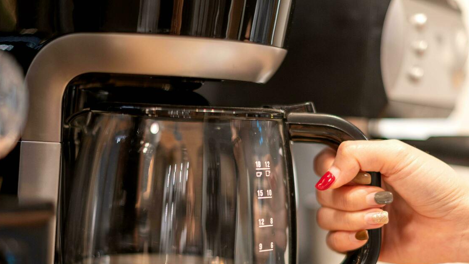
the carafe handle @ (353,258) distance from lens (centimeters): 69
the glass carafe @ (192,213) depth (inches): 25
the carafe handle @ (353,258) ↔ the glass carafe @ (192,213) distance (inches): 5
